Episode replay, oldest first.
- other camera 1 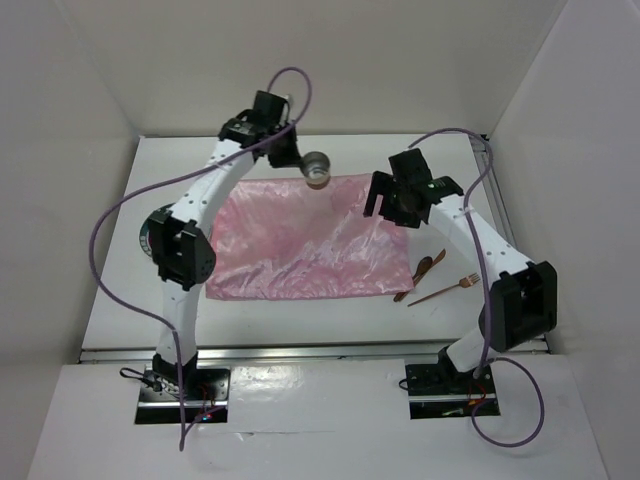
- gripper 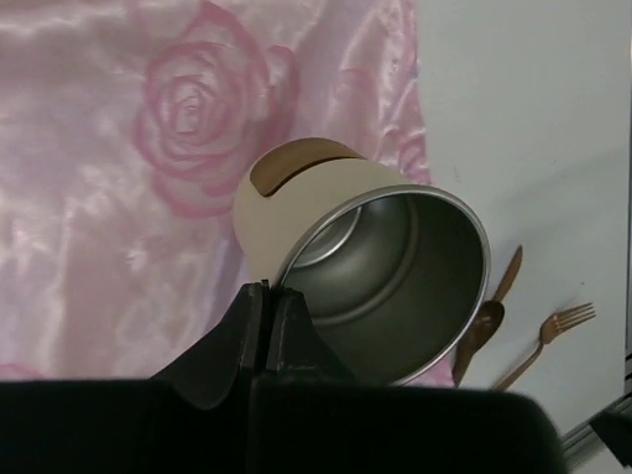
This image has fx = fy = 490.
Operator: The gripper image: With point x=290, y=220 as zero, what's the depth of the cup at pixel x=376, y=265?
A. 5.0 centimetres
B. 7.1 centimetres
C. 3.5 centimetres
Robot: A. 5.0 centimetres
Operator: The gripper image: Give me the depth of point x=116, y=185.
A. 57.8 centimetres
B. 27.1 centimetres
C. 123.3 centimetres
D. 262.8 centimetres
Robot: B. 27.1 centimetres
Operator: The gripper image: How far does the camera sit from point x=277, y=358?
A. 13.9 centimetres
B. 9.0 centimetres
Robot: B. 9.0 centimetres
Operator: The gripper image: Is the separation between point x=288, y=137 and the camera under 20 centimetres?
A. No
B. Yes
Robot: A. No
